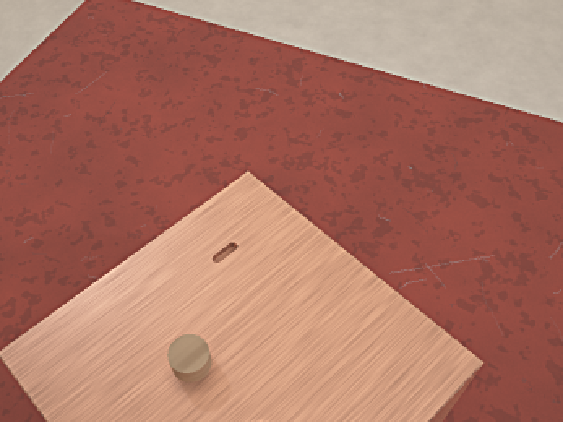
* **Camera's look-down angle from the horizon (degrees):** 53
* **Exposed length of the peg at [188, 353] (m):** 0.01
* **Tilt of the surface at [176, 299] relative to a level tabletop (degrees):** 0
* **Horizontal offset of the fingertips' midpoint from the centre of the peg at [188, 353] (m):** 0.06
